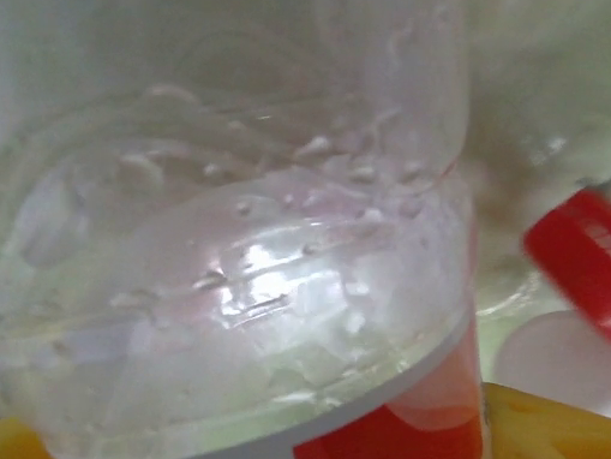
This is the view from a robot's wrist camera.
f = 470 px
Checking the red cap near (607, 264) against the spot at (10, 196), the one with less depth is the red cap near (607, 264).
